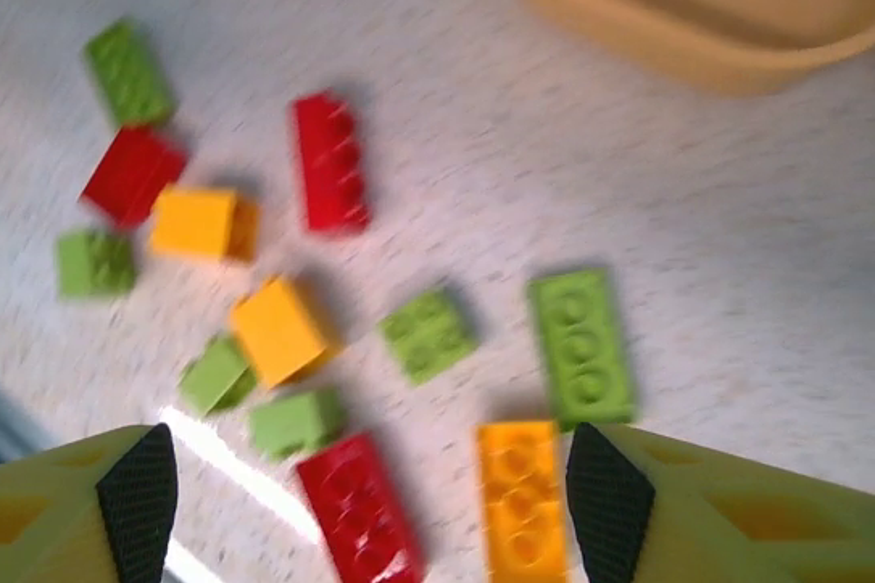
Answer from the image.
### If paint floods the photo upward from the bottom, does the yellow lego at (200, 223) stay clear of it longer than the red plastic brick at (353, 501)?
Yes

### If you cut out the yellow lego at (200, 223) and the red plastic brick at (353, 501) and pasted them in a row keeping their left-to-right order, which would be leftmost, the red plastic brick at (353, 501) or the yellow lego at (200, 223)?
The yellow lego

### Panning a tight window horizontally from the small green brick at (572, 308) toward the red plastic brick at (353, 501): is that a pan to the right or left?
Left

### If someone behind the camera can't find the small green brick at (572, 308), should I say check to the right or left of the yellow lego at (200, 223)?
Right

